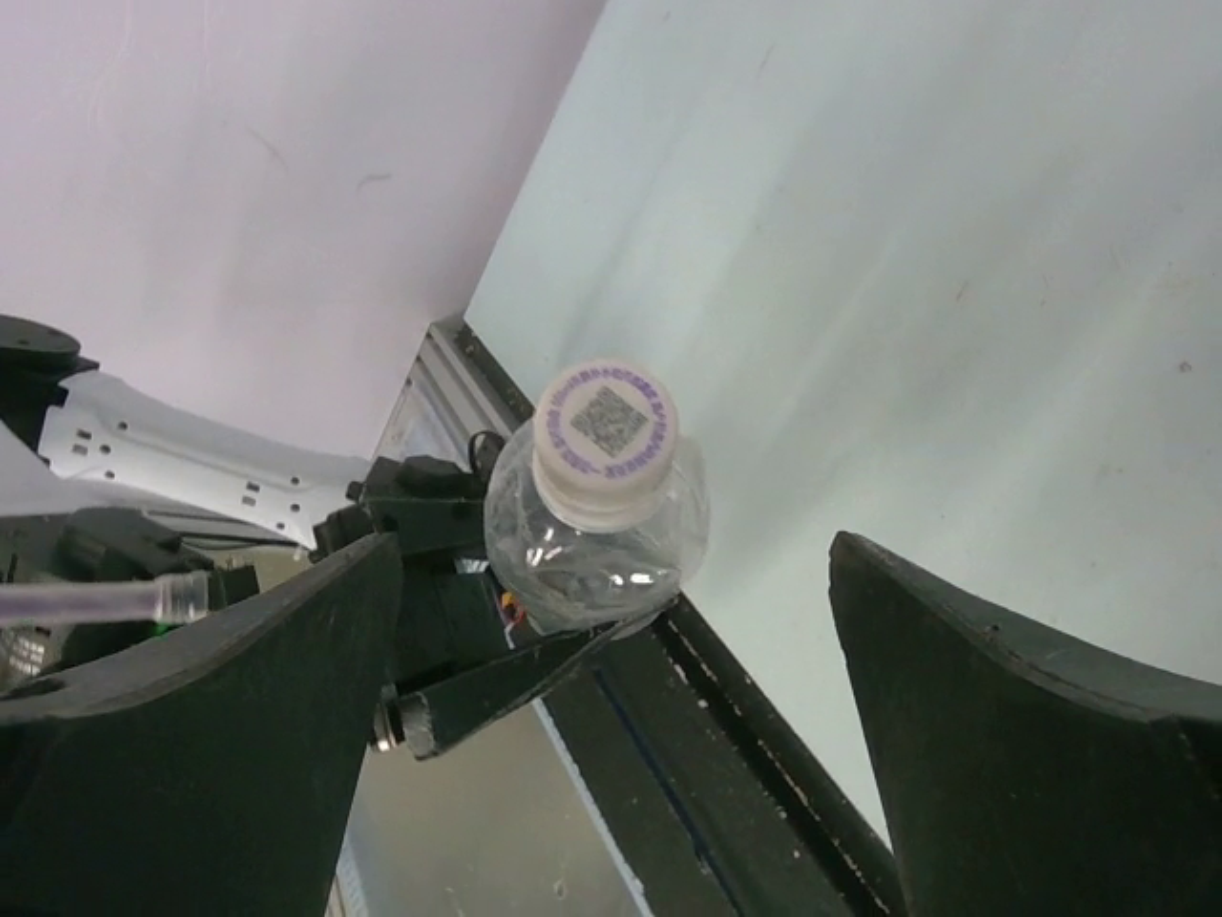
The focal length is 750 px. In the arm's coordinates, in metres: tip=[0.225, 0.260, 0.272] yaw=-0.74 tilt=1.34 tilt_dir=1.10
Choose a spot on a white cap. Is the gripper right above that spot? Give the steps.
White cap: pixel (604, 419)
Spot straight below the gripper: (1075, 635)
Offset right in the picture ≈ 0.002 m
Offset up in the picture ≈ 0.026 m
Picture right, in the arm's axes = (cos(yaw), sin(yaw)) = (cos(-0.74), sin(-0.74)) = (0.738, -0.674)
Picture up, in the arm's axes = (-sin(yaw), cos(yaw)) = (0.674, 0.738)
Move = offset right × picture right + offset up × picture up = 0.002 × (0.738, -0.674) + 0.026 × (0.674, 0.738) = (0.019, 0.018) m
Target = tip + move = (0.225, 0.260) + (0.019, 0.018) = (0.244, 0.278) m
Length of the move = √(0.019² + 0.018²) = 0.026 m
Lined up (within 0.02 m)? 0.026 ≥ 0.02, so no
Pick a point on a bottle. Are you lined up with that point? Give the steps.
Bottle: pixel (596, 507)
Spot straight below the gripper: (1075, 635)
Offset right in the picture ≈ -0.009 m
Offset up in the picture ≈ 0.012 m
Picture right, in the arm's axes = (cos(yaw), sin(yaw)) = (cos(-0.74), sin(-0.74)) = (0.738, -0.674)
Picture up, in the arm's axes = (-sin(yaw), cos(yaw)) = (0.674, 0.738)
Move = offset right × picture right + offset up × picture up = -0.009 × (0.738, -0.674) + 0.012 × (0.674, 0.738) = (0.001, 0.015) m
Target = tip + move = (0.225, 0.260) + (0.001, 0.015) = (0.226, 0.275) m
Length of the move = √(0.001² + 0.015²) = 0.015 m
Lined up (within 0.02 m)? 0.015 < 0.02, so yes
